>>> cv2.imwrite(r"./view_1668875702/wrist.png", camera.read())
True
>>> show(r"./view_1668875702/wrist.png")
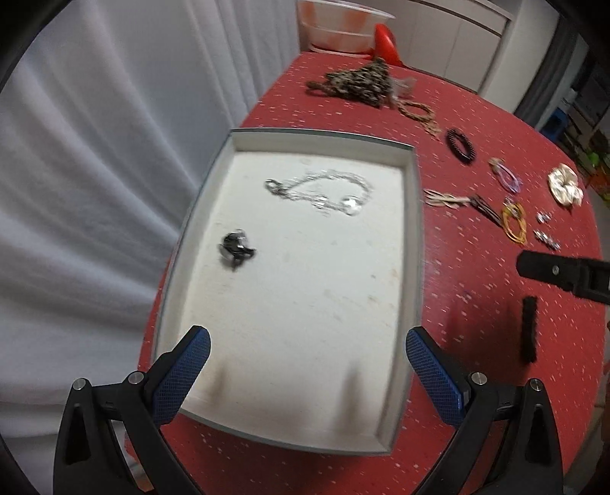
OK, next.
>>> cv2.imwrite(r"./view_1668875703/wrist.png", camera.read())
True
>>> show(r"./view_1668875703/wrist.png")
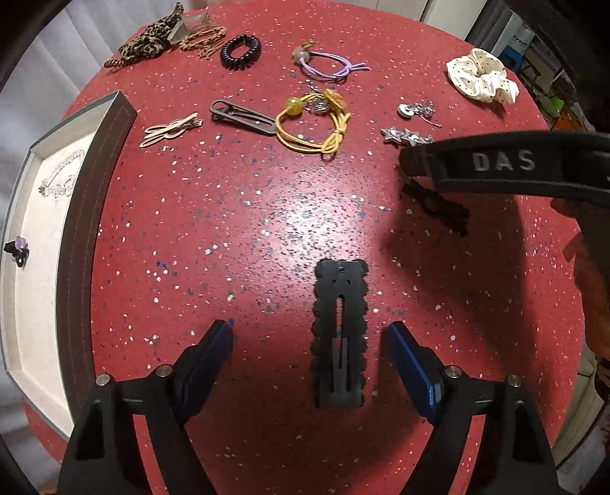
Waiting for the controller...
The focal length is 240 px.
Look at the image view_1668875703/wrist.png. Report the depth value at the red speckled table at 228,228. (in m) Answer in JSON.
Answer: {"result_m": 0.128}
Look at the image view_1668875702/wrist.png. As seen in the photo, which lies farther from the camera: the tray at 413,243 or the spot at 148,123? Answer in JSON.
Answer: {"result": "spot at 148,123"}
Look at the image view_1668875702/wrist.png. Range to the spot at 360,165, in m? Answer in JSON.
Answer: {"result_m": 0.241}
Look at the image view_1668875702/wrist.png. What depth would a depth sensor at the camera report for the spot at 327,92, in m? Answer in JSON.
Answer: {"result_m": 0.287}
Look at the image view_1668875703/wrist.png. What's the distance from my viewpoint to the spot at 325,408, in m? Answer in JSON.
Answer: {"result_m": 0.113}
